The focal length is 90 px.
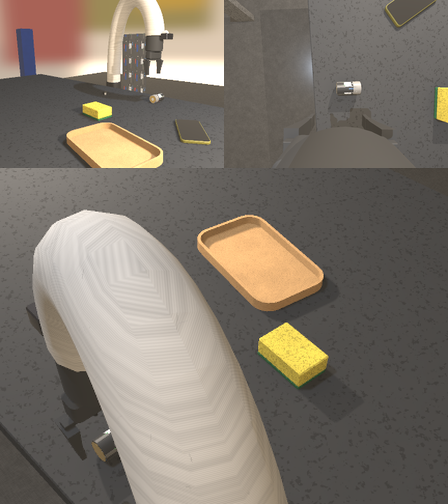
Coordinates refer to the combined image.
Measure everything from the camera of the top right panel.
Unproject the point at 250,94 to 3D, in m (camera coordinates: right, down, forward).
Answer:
(-0.908, 0.109, 0.944)

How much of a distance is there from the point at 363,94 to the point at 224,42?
58.56 inches

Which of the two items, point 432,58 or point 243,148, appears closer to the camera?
point 432,58

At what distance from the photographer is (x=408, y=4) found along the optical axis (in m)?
0.248

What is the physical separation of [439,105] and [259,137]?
1401mm

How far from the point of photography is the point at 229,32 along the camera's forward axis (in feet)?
3.066

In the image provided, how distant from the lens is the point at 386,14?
0.255 metres

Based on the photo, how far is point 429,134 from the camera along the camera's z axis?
260 millimetres

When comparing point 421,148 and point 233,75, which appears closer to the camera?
point 421,148

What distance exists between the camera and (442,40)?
260 mm

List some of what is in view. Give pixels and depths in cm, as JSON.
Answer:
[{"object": "phone", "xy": [405, 9], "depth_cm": 24.8}, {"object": "battery", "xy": [348, 87], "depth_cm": 22.0}]

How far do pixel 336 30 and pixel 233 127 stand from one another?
1421 millimetres

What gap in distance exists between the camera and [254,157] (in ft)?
3.113

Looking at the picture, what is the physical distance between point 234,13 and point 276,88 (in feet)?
2.559

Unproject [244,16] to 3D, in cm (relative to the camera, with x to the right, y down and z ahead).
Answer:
(-88.4, -66.0, 86.6)

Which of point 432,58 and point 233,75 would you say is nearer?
point 432,58

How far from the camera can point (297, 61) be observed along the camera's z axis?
95.6 centimetres

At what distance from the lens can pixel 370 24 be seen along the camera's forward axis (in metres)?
0.254
